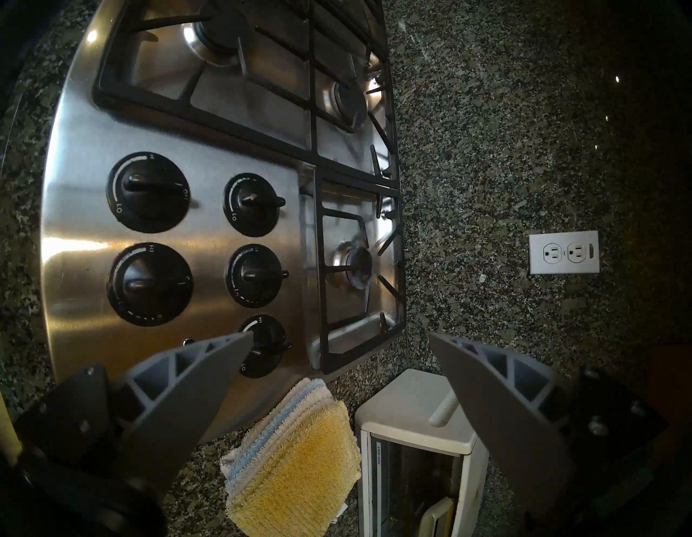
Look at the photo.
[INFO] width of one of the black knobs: 6.8 cm
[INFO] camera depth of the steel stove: 16.2 cm
